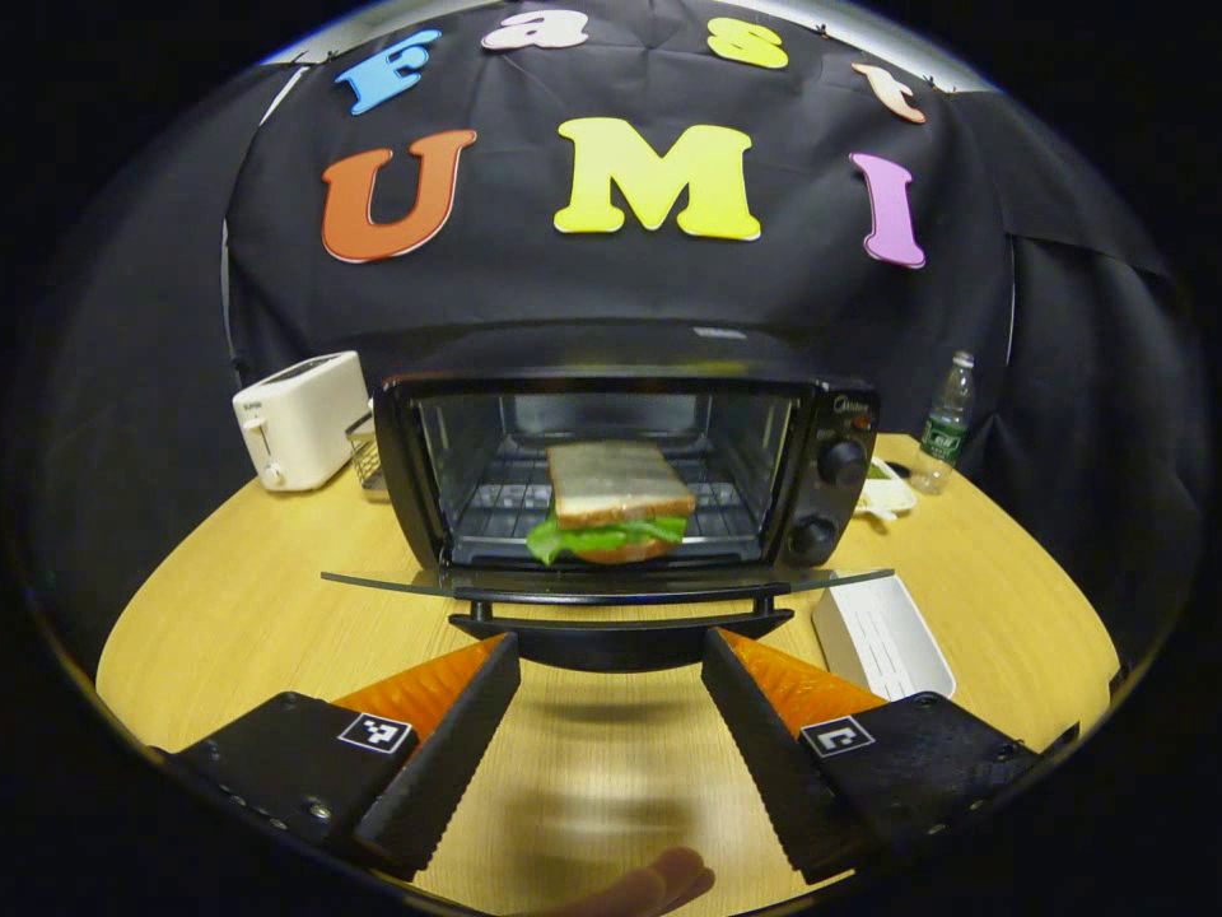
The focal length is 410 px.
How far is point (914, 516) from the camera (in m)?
0.369
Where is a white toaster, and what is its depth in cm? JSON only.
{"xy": [301, 409], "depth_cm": 37.1}
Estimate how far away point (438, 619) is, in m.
0.268
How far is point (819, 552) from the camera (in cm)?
26.1
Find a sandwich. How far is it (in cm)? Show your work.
Location: (623, 501)
Opposite edges: (553, 502), (694, 502)
Apparent size = 694 - 553 = 141 px
Real size ~ 9.2 cm
Distance = focal length * real size / apparent size = 410 * 9.2 / 141 = 26.8 cm
